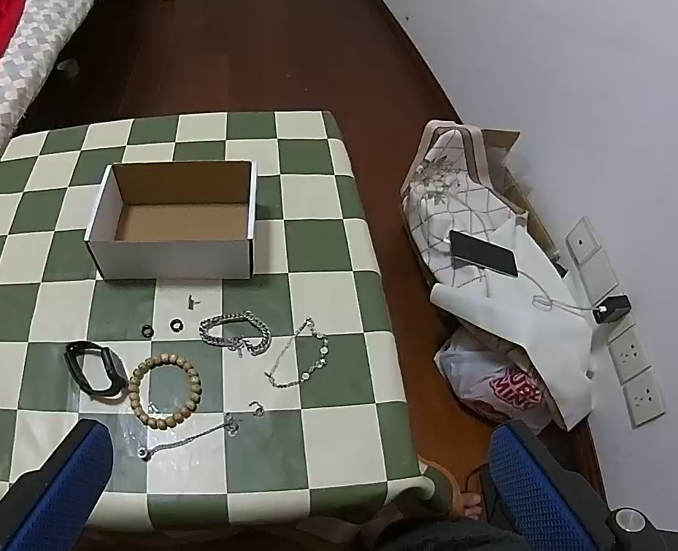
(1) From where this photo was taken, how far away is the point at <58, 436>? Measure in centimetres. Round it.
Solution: 36 centimetres.
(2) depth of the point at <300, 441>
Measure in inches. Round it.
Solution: 16 inches.
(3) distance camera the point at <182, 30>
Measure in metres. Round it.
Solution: 1.67 metres.
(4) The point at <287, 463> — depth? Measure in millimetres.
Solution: 393 millimetres.
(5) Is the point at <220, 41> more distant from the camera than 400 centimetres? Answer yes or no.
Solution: No.
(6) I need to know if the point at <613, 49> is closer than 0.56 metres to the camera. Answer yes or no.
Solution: No.
